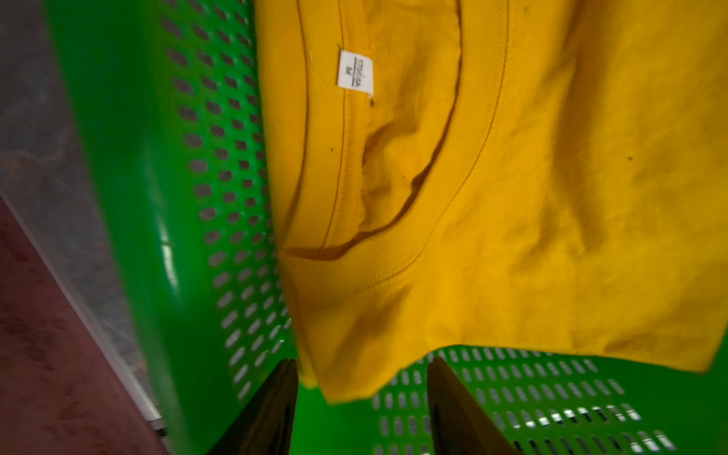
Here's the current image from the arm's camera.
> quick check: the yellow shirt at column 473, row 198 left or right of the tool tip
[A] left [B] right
[B]
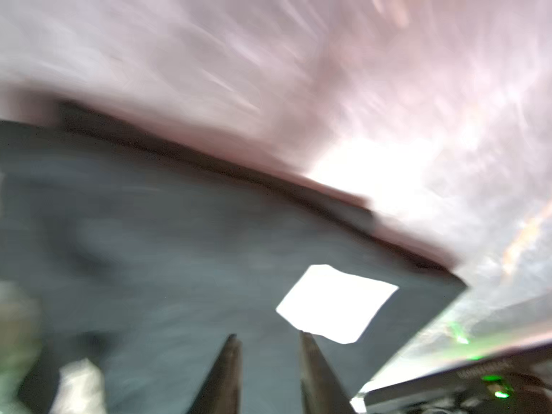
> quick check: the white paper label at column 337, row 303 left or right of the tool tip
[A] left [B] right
[B]
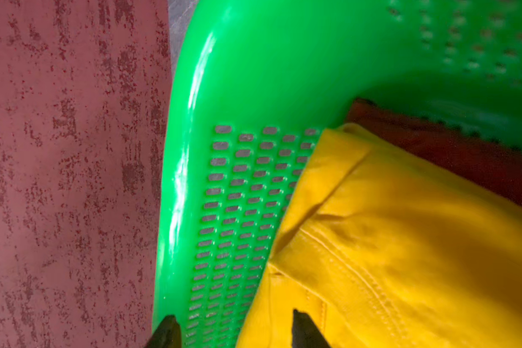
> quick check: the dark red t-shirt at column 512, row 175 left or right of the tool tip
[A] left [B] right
[B]
